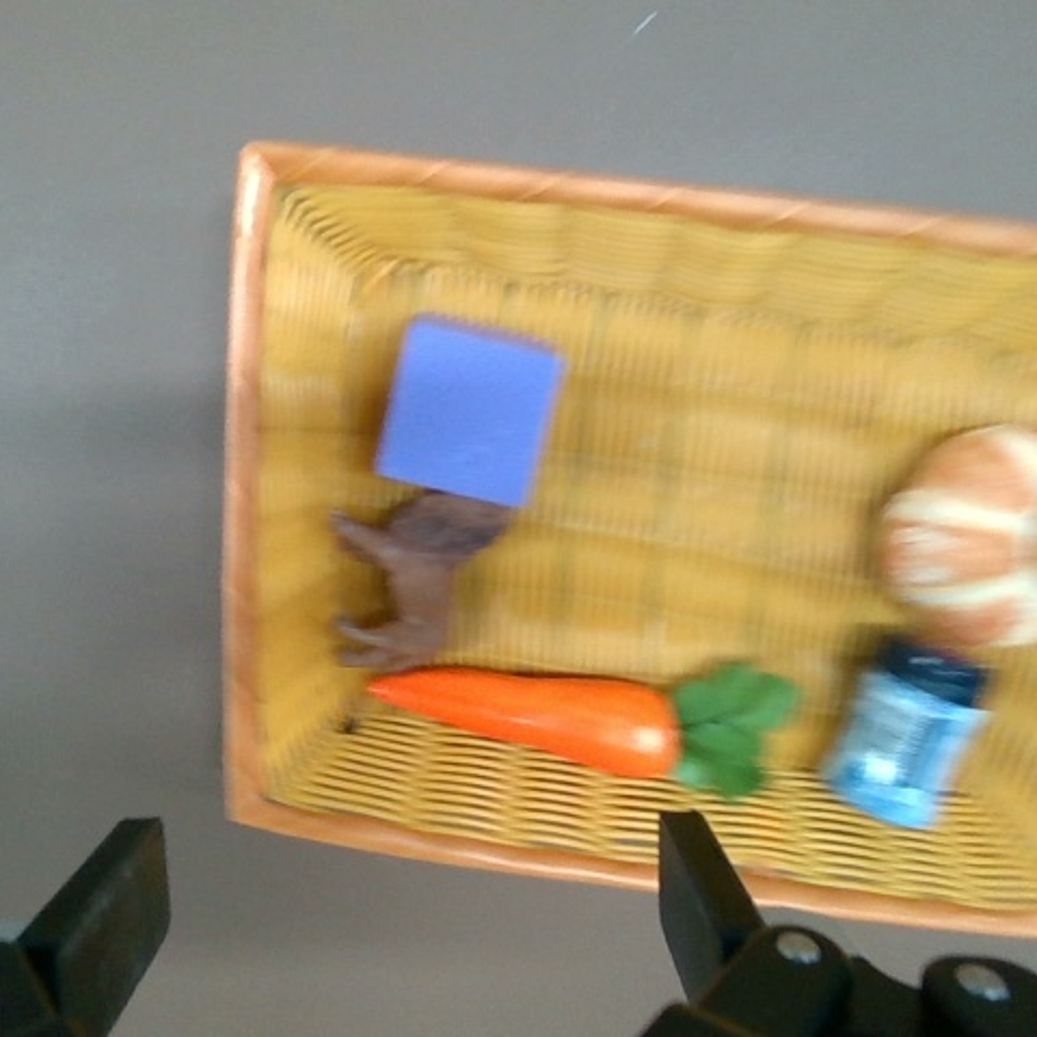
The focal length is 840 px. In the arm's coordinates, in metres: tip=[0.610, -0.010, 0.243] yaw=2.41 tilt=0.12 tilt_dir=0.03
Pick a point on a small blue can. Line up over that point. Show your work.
Small blue can: pixel (891, 765)
Going straight down, the gripper lands at: (486, 548)
Gap right in the picture ≈ 0.179 m
Gap up in the picture ≈ -0.088 m
Picture right, in the arm's axes = (cos(yaw), sin(yaw)) = (cos(2.41), sin(2.41)) = (-0.744, 0.668)
Picture up, in the arm's axes = (-sin(yaw), cos(yaw)) = (-0.668, -0.744)
Move = gap right × picture right + gap up × picture up = 0.179 × (-0.744, 0.668) + (-0.088) × (-0.668, -0.744) = (-0.074, 0.185) m
New position = tip + move = (0.610, -0.010) + (-0.074, 0.185) = (0.536, 0.175) m
Length of the move = √((-0.074)² + 0.185²) = 0.199 m
Lined up to begin with (within 0.02 m)? 0.199 ≥ 0.02, so no
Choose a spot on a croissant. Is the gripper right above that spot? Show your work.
Croissant: pixel (964, 530)
Going straight down, the gripper lands at: (486, 548)
Gap right in the picture ≈ 0.199 m
Gap up in the picture ≈ 0.018 m
Picture right, in the arm's axes = (cos(yaw), sin(yaw)) = (cos(2.41), sin(2.41)) = (-0.744, 0.668)
Picture up, in the arm's axes = (-sin(yaw), cos(yaw)) = (-0.668, -0.744)
Move = gap right × picture right + gap up × picture up = 0.199 × (-0.744, 0.668) + 0.018 × (-0.668, -0.744) = (-0.160, 0.120) m
New position = tip + move = (0.610, -0.010) + (-0.160, 0.120) = (0.450, 0.110) m
Length of the move = √((-0.160)² + 0.120²) = 0.200 m
Lined up (within 0.02 m)? 0.200 ≥ 0.02, so no
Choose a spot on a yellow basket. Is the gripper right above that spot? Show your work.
Yellow basket: pixel (772, 351)
Going straight down, the gripper lands at: (486, 548)
Gap right in the picture ≈ 0.129 m
Gap up in the picture ≈ 0.090 m
Picture right, in the arm's axes = (cos(yaw), sin(yaw)) = (cos(2.41), sin(2.41)) = (-0.744, 0.668)
Picture up, in the arm's axes = (-sin(yaw), cos(yaw)) = (-0.668, -0.744)
Move = gap right × picture right + gap up × picture up = 0.129 × (-0.744, 0.668) + 0.090 × (-0.668, -0.744) = (-0.156, 0.019) m
New position = tip + move = (0.610, -0.010) + (-0.156, 0.019) = (0.454, 0.009) m
Length of the move = √((-0.156)² + 0.019²) = 0.157 m
Lined up (within 0.02 m)? 0.157 ≥ 0.02, so no
